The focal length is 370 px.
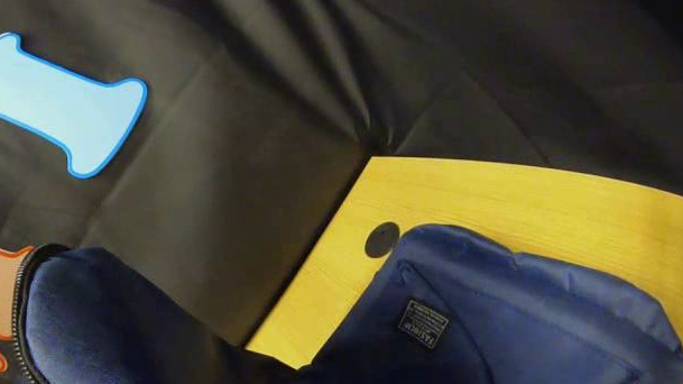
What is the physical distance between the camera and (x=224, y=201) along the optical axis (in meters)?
0.546

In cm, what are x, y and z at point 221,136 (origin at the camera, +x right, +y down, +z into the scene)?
(-18.3, -10.6, 54.8)

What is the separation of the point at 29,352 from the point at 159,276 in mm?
450

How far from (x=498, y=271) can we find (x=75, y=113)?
0.560m

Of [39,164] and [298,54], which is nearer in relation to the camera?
[39,164]

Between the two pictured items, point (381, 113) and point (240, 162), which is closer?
point (240, 162)

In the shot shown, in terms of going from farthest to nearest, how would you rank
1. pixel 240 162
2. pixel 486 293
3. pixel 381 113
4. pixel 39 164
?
pixel 381 113, pixel 240 162, pixel 39 164, pixel 486 293

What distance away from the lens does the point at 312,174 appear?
661 mm

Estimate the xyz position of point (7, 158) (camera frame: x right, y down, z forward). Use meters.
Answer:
(-0.453, -0.094, 0.347)

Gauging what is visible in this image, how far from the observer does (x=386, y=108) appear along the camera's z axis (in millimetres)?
777

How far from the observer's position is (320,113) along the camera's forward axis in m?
0.682

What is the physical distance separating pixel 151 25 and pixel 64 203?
0.370 metres

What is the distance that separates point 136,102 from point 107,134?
0.237 ft

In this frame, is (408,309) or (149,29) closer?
(408,309)

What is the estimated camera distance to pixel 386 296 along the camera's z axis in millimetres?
297

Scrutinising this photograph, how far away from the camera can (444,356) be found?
0.234 meters

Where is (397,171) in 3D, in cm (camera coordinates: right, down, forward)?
(10.4, -4.6, 66.0)

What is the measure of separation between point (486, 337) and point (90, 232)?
50.1cm

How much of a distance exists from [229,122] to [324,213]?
257 mm

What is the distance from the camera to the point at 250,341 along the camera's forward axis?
56.7 centimetres

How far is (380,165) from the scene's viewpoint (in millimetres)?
714

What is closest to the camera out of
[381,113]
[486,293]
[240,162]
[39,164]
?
[486,293]

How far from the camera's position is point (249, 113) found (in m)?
0.583
